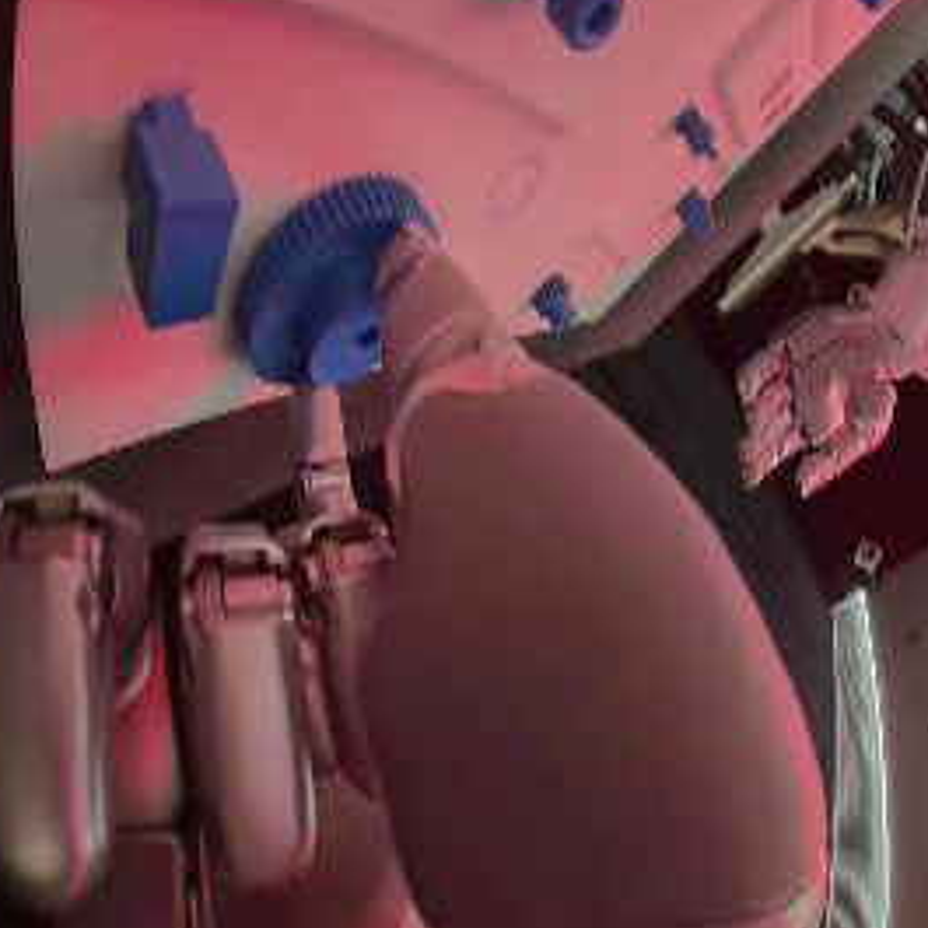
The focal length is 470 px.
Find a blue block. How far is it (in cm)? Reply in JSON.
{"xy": [180, 190], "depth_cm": 5.2}
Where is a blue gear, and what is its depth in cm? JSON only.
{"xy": [292, 302], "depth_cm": 11.3}
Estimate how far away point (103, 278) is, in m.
0.07
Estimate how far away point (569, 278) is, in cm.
24.7
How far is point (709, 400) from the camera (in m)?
1.49
